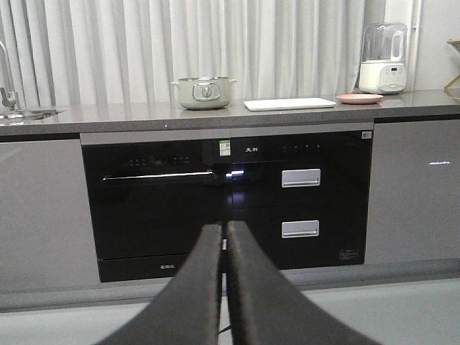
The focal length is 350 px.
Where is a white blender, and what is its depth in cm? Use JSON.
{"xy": [383, 60], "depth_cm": 182.7}
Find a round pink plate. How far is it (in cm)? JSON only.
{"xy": [359, 99], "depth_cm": 153.5}
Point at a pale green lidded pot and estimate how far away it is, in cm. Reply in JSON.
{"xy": [204, 93], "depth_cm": 152.2}
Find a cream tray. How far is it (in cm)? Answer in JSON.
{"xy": [290, 103], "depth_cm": 162.6}
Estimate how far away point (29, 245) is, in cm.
148.2
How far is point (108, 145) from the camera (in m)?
1.397
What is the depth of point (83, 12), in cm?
185.1
